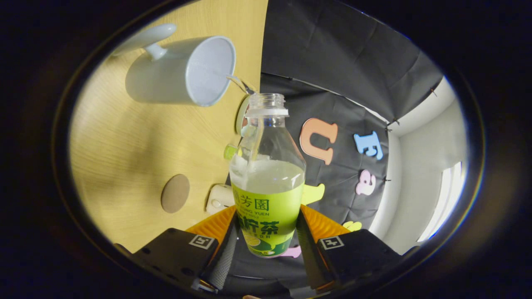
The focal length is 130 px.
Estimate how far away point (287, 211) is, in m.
0.10
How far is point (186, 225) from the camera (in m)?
0.34
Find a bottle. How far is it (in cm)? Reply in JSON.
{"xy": [267, 165], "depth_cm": 9.2}
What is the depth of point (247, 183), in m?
0.09
